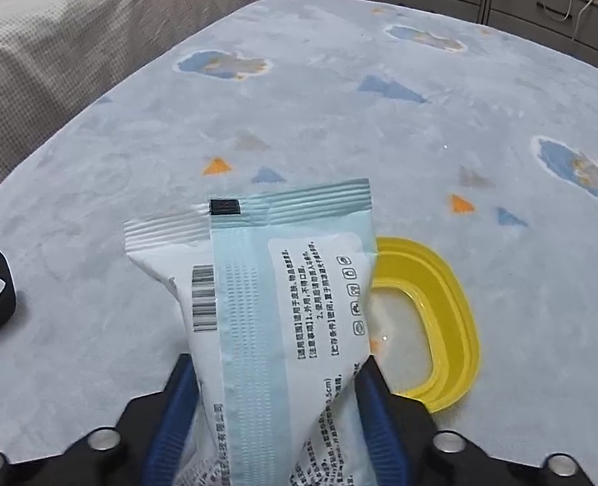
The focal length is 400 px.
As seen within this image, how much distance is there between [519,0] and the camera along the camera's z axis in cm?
100.8

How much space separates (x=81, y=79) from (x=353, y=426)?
1.879ft

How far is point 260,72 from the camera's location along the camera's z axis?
300mm

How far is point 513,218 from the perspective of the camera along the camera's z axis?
0.640 ft

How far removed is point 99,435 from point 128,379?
71 millimetres

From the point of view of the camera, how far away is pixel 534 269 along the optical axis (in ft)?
0.566

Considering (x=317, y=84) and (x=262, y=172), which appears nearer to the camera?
(x=262, y=172)

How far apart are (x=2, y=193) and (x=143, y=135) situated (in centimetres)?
10.4

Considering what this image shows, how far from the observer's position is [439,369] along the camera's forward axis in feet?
0.452

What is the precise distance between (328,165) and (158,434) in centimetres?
17.2

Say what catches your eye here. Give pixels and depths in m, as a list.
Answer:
- yellow lid (433,322): 0.150 m

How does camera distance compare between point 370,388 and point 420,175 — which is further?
point 420,175

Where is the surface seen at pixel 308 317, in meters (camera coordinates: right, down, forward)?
(0.003, 0.019, 0.103)

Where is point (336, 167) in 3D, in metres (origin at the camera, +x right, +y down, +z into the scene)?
(0.021, -0.042, 0.218)

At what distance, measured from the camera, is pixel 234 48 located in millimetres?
338

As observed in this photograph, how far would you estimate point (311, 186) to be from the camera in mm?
122

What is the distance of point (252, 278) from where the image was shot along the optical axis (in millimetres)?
105
